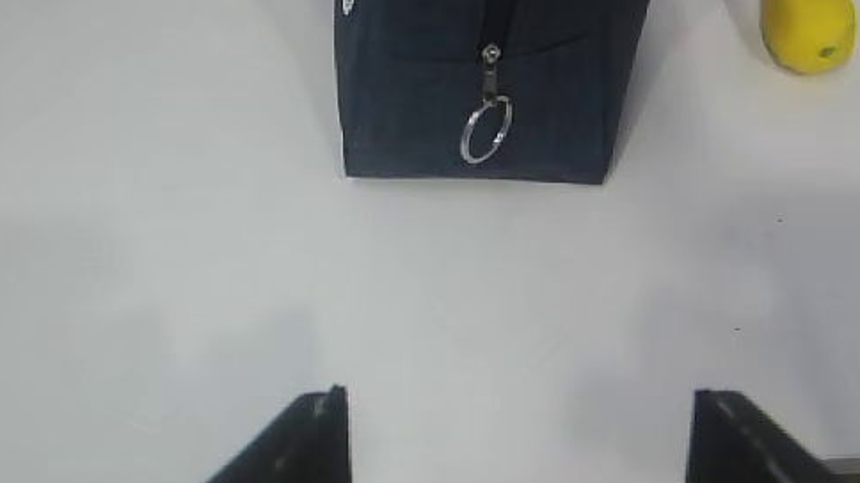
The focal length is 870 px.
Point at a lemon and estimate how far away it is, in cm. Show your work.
Location: (809, 23)
Edge pixels: (761, 15), (855, 15)
Size in the image = 855 − 761 = 94 px
Real size ≈ 4.9 cm
Distance = focal length × real size ÷ size in the image = 870 × 4.9 ÷ 94 = 45.4 cm
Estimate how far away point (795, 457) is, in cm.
9.7
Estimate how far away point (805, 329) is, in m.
0.395
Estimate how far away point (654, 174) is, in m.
0.440
